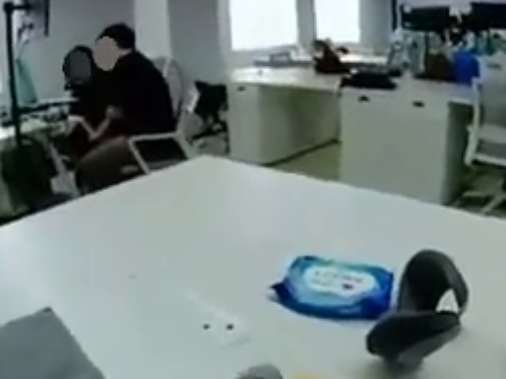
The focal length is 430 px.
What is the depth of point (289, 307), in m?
0.622
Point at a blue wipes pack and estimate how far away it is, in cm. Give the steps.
Location: (323, 287)
Edge pixels: (281, 281), (389, 298)
Size in pixels = sqrt((389 - 281)**2 + (298 - 281)**2) = 109 px
Physical size ~ 16.5 cm
Distance from the camera = focal length * physical size / size in pixels = 430 * 16.5 / 109 = 65.1 cm
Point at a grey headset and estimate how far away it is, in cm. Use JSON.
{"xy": [414, 327], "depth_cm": 42.5}
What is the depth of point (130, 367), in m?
0.508
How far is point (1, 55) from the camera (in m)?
3.967
